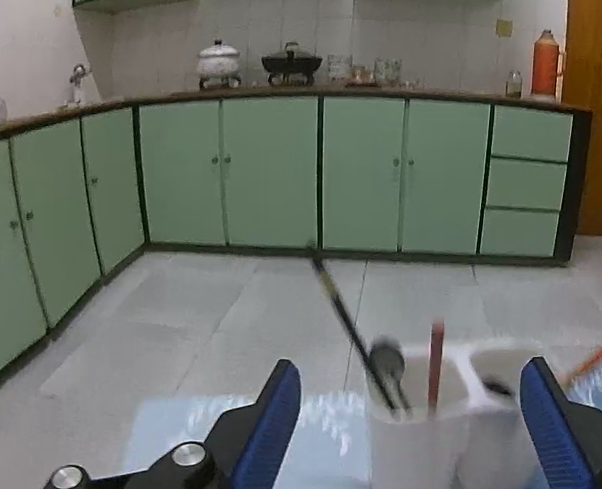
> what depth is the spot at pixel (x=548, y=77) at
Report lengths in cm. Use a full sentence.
The distance between the lens and the spot at pixel (x=548, y=77) is 169.2cm.
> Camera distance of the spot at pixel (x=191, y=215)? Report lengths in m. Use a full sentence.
The estimated depth of the spot at pixel (x=191, y=215) from the camera is 2.163m.
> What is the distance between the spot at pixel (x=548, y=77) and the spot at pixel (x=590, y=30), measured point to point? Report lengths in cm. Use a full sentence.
The distance from the spot at pixel (x=548, y=77) to the spot at pixel (x=590, y=30) is 63.6cm.
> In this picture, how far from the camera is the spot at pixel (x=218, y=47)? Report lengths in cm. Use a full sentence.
The spot at pixel (x=218, y=47) has a depth from the camera of 206.4cm.
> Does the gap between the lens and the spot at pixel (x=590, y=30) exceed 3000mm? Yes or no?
no
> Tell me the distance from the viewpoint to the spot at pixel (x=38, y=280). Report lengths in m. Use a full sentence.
From the lens, the spot at pixel (x=38, y=280) is about 1.412m away.
